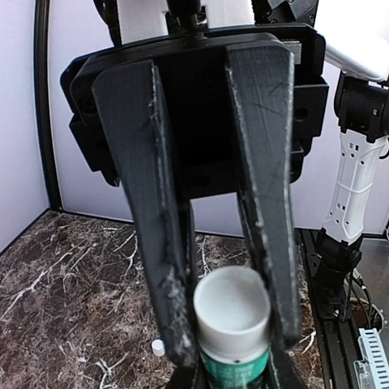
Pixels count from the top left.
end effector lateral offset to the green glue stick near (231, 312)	left 0.2 centimeters
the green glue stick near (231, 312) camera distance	5.5 centimeters
